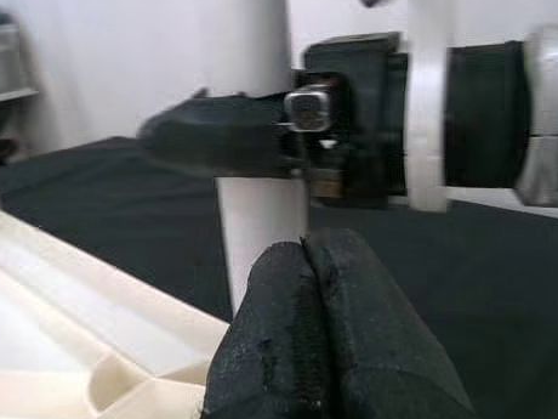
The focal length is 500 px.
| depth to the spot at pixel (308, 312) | 7cm |
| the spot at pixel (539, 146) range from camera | 15cm |
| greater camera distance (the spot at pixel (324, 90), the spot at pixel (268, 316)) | the spot at pixel (324, 90) |
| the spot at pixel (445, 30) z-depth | 15cm |
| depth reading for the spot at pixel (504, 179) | 16cm |
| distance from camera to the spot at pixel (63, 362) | 27cm |
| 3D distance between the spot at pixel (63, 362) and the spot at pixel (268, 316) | 25cm |
